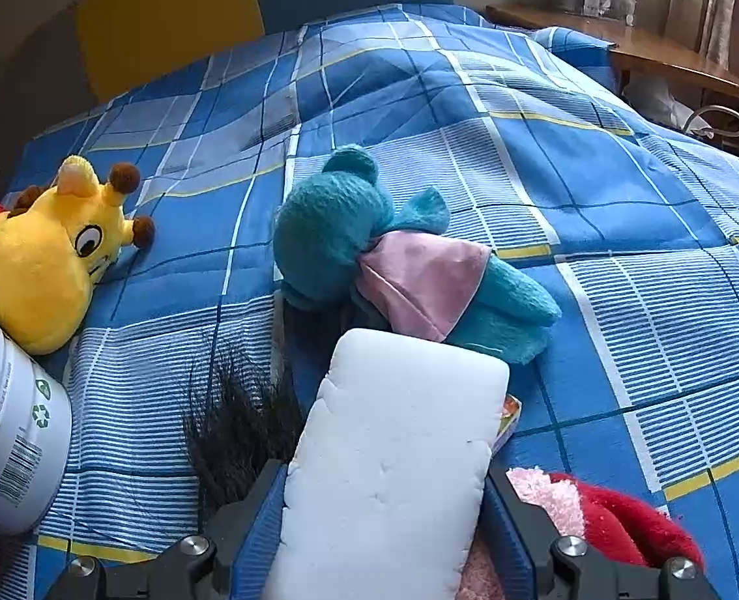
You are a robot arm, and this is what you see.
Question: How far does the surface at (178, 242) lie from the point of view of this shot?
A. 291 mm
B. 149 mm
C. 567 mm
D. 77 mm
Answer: A. 291 mm

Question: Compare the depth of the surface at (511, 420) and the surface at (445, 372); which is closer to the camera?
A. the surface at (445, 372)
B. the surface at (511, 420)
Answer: A. the surface at (445, 372)

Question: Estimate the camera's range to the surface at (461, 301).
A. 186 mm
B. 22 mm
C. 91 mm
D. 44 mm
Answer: A. 186 mm

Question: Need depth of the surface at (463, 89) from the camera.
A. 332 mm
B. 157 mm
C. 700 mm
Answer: A. 332 mm

